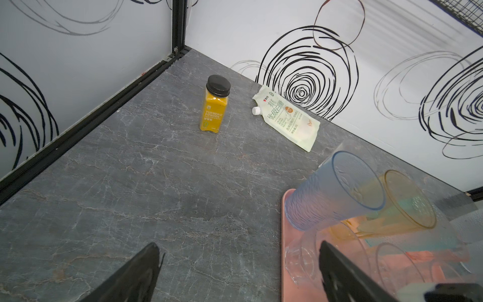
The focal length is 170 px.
I want to touch the turmeric bottle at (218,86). How should I move, in my own frame (centimetres)?
3.3 centimetres to the left, then 5.3 centimetres up, then 25.2 centimetres forward.
Where's the white spouted pouch relative to the claw, left or right?
Right.
how far is the white spouted pouch in front of gripper along the direction its pointing
Use centimetres.
Around 41.0 centimetres.
